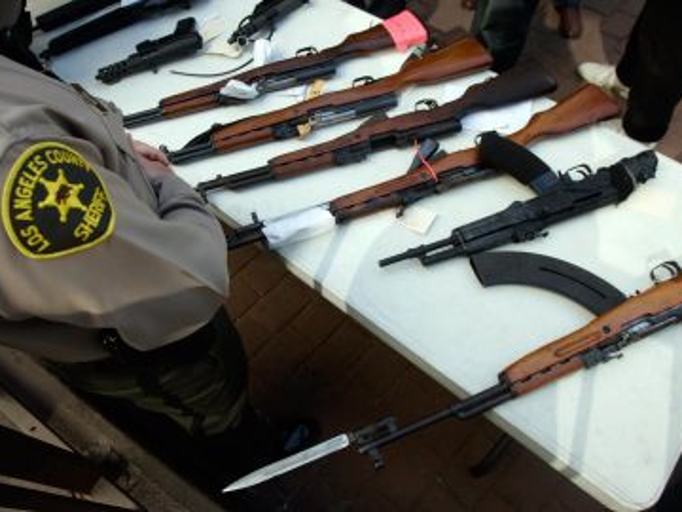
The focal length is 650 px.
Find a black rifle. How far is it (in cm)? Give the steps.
Position in the image: (394, 129)
Edge pixels: (201, 194), (554, 80)
Span in pixels = sqrt((554 - 201)^2 + (194 - 80)^2) = 371 px
Real span ≈ 84.0 cm
Depth = focal length * real span / span in pixels = 650 * 84.0 / 371 = 147.2 cm
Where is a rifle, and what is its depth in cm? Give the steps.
Position in the image: (434, 173)
Edge pixels: (230, 245), (616, 105)
Span in pixels = sqrt((616 - 230)^2 + (245 - 105)^2) = 411 px
Real span ≈ 87.0 cm
Depth = focal length * real span / span in pixels = 650 * 87.0 / 411 = 137.6 cm
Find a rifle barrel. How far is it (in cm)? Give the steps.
Position in the image: (448, 412)
Edge pixels: (358, 450), (510, 391)
Span in pixels = sqrt((510 - 358)^2 + (450 - 391)^2) = 163 px
Real span ≈ 27.3 cm
Depth = focal length * real span / span in pixels = 650 * 27.3 / 163 = 108.9 cm
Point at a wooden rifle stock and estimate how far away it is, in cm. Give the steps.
Position in the image: (531, 131)
Edge pixels: (334, 211), (610, 101)
Span in pixels = sqrt((610 - 334)^2 + (211 - 101)^2) = 297 px
Real span ≈ 64.4 cm
Depth = focal length * real span / span in pixels = 650 * 64.4 / 297 = 140.9 cm
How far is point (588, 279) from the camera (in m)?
1.198
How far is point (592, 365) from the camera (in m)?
1.099
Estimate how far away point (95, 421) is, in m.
1.548
